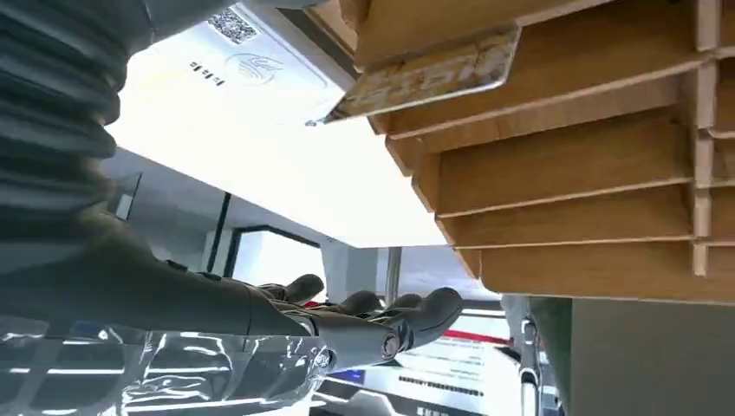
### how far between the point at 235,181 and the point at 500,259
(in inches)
Looks like 14.9 inches.

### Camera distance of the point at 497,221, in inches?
That's 7.5 inches.

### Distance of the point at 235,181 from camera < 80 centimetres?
Yes.

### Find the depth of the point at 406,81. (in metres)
Roughly 0.111 metres from the viewpoint.

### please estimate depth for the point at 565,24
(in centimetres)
Its depth is about 12.7 centimetres.

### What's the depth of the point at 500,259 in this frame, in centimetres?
I'd say 20.8 centimetres.

